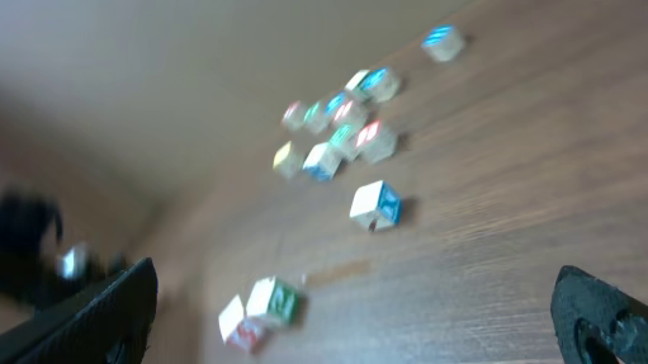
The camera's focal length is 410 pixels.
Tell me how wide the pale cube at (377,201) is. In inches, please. 1.8 in
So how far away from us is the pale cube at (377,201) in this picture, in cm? 34.9 cm
